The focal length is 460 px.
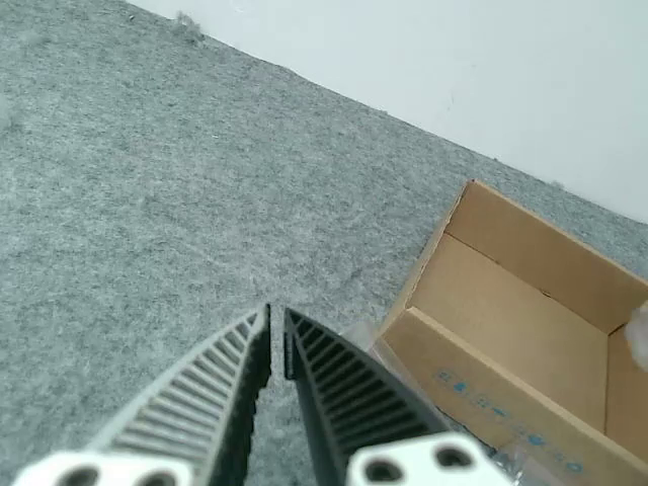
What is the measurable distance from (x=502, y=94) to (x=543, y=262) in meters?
0.216

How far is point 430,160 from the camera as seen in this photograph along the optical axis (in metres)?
0.481

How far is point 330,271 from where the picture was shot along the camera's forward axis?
33.7cm

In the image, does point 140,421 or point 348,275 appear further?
point 348,275

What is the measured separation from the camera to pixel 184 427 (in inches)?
3.35

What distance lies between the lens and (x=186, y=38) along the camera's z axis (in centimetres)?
49.6

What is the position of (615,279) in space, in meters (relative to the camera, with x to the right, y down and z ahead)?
(0.236, 0.026, 0.370)

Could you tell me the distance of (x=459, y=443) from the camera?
3.00 inches

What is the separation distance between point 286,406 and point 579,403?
232 millimetres

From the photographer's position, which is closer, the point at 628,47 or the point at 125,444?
the point at 125,444

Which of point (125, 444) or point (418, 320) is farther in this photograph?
point (418, 320)

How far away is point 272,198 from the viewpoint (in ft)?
1.220

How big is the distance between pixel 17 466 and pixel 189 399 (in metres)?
0.169

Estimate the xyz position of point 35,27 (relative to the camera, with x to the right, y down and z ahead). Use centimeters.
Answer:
(-27.5, -21.1, 43.7)

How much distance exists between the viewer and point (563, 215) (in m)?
0.533

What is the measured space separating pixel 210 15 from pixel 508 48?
0.331 m

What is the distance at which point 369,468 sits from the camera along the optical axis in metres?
0.074
